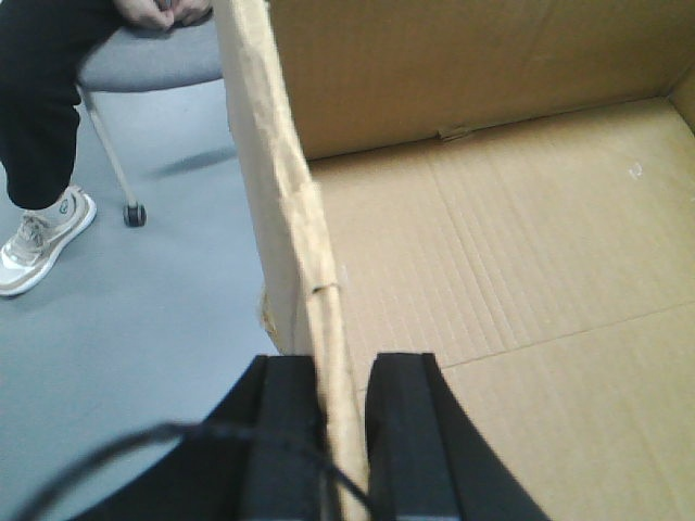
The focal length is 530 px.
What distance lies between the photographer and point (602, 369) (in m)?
0.299

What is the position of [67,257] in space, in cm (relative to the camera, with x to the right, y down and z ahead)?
(-54.8, 4.4, 110.8)

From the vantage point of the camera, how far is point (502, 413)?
287 millimetres

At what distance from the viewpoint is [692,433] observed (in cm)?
28.4

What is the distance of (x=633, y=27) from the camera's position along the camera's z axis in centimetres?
31.4

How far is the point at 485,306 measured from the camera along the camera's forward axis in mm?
312

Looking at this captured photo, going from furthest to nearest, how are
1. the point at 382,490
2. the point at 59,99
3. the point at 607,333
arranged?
the point at 59,99
the point at 607,333
the point at 382,490

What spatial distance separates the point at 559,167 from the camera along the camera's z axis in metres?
0.356

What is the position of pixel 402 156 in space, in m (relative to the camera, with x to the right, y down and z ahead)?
(0.044, -0.052, 0.354)

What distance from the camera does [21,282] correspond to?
1089 millimetres

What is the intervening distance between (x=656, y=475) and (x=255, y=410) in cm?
27.6

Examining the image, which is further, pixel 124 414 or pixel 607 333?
pixel 124 414

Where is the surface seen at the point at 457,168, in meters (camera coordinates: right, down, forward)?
(0.080, -0.044, 0.352)

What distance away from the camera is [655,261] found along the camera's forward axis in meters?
0.332

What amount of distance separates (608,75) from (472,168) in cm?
10.3

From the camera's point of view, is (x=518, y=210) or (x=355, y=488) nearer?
(x=355, y=488)

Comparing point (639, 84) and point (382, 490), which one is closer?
point (382, 490)

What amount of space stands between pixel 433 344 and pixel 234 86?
194 millimetres

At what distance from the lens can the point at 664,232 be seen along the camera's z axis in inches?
13.44

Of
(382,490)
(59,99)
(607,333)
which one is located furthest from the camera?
(59,99)

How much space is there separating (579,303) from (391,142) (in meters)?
0.150

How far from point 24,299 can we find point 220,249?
0.394 m

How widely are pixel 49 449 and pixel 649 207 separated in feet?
3.460
